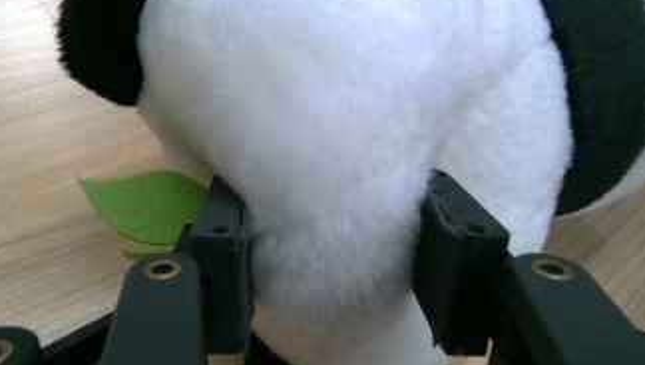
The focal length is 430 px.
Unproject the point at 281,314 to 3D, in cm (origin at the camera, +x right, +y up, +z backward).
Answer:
(-1.0, -3.3, -10.7)

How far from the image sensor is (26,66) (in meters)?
0.174

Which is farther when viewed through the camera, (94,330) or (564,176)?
(564,176)

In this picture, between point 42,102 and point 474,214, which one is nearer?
point 474,214

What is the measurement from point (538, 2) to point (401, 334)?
3.66 inches

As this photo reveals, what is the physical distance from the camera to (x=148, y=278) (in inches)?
2.64

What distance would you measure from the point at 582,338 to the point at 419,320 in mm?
61

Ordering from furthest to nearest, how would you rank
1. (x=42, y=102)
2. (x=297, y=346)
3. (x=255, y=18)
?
1. (x=42, y=102)
2. (x=297, y=346)
3. (x=255, y=18)

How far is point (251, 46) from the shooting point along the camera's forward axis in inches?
3.48

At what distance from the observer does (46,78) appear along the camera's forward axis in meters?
0.174

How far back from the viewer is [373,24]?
9.0 cm

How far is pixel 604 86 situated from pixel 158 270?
0.410 ft

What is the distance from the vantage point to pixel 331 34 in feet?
0.290

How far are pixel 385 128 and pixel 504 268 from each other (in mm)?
37

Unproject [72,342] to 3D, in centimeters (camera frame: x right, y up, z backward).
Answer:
(-3.9, -2.5, -6.3)

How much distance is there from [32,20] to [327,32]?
176mm

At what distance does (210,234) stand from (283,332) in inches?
1.88

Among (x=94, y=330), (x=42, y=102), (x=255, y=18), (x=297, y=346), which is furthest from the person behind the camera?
(x=42, y=102)

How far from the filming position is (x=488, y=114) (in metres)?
0.115

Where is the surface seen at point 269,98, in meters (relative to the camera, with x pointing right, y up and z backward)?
(-0.011, 0.018, -0.091)

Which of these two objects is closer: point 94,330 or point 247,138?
point 94,330

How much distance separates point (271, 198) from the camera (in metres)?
0.098

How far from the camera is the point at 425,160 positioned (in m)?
0.098
